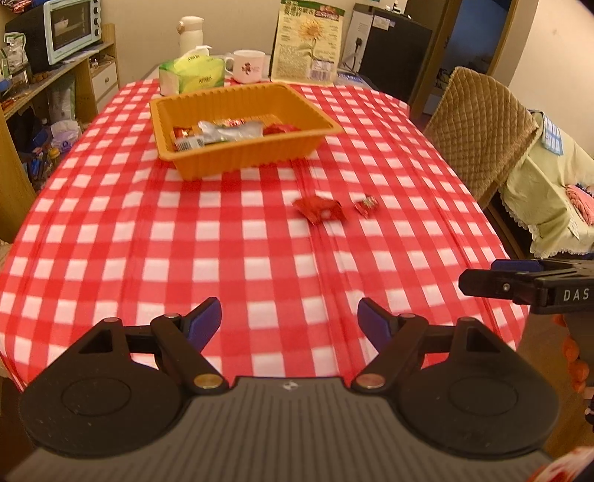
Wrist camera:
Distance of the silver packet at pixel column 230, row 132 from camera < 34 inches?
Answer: Yes
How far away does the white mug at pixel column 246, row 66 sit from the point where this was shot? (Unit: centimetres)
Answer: About 61.2 centimetres
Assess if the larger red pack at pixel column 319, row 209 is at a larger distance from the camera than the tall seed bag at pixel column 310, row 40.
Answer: No
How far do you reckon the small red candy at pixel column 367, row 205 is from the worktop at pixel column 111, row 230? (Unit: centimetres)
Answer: About 34.6 centimetres
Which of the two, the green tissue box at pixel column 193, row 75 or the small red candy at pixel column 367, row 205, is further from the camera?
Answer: The green tissue box
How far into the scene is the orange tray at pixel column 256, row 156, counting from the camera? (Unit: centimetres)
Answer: About 39.5 centimetres
